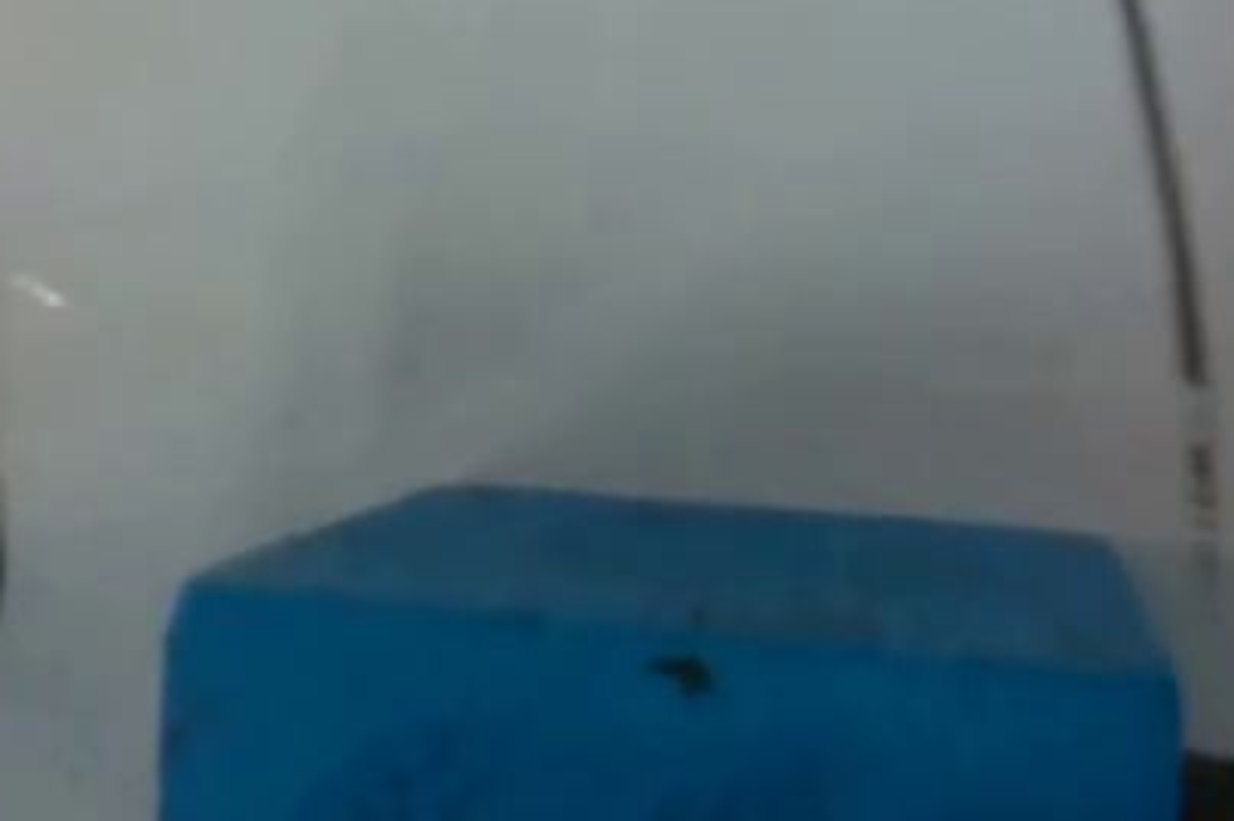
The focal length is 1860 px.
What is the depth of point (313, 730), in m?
0.095
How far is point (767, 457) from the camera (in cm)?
13.8
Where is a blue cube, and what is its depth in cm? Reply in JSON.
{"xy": [669, 791], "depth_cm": 9.1}
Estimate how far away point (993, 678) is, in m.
0.090
